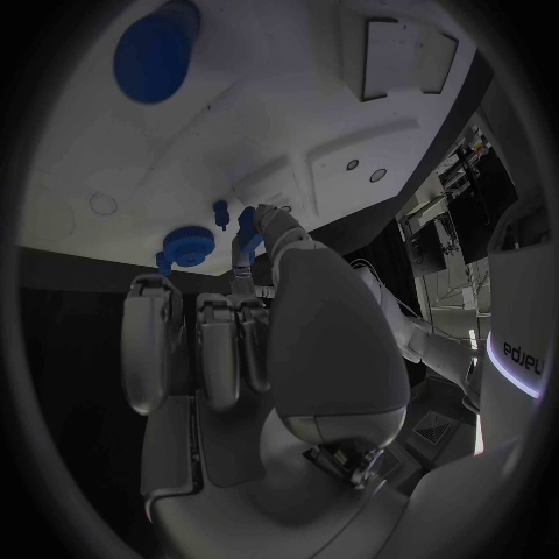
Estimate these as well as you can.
### Could you estimate how far the spot at pixel (374, 128) is from the camera (centimetres)? Leave out the unit.
9.3

### Work out whether the spot at pixel (206, 127) or the small blue peg located at (220, 210) is the more distant one.
small blue peg located at (220, 210)

### Quick one: depth of the spot at pixel (213, 181) (centimetres)? Leave out the unit.
11.0

### From this vantage point, how far off is the spot at pixel (278, 110) (centimetres)? Leave out the unit.
7.4

